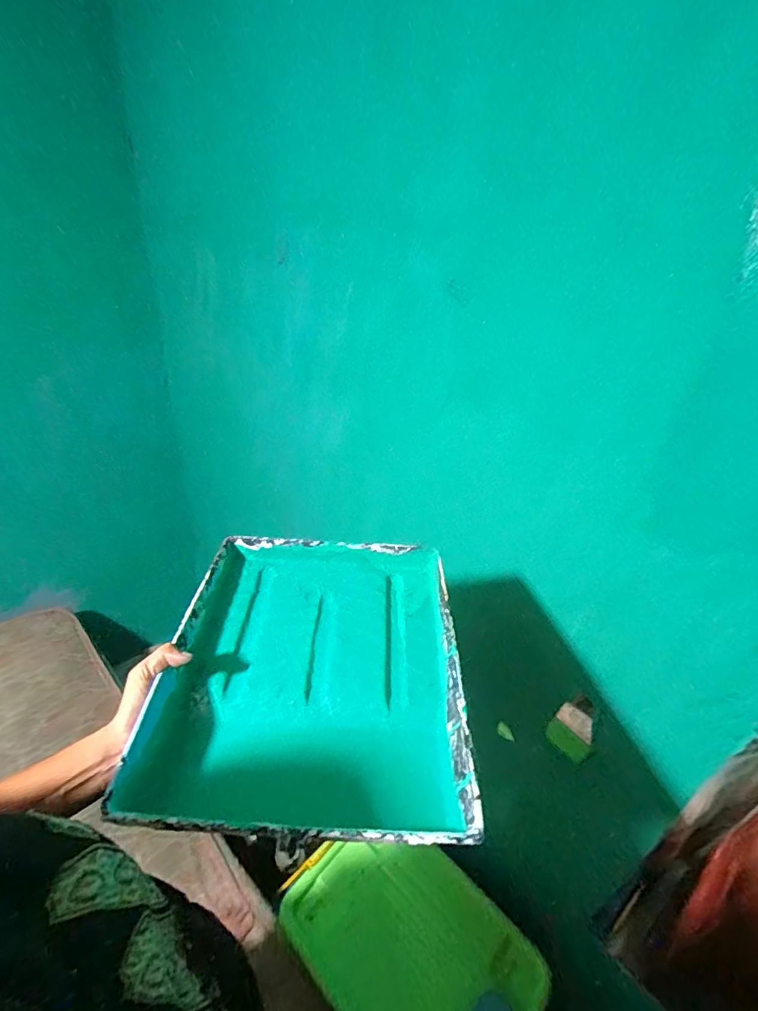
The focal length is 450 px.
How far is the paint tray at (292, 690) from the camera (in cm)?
49.2
